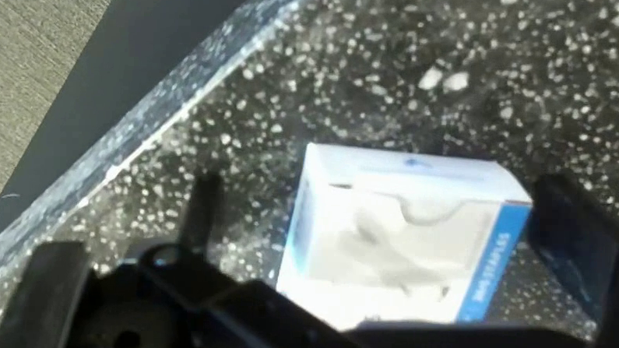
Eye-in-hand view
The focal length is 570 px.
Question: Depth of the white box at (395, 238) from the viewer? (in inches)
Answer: It's 5.6 inches away.

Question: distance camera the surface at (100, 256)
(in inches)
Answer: Approximately 6.4 inches.

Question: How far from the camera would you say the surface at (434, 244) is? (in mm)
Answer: Approximately 145 millimeters.

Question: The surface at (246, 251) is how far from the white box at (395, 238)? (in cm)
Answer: I get 4.6 centimeters.

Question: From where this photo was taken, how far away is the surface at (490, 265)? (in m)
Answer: Around 0.150 meters.

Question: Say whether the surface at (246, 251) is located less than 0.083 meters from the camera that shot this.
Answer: Nope

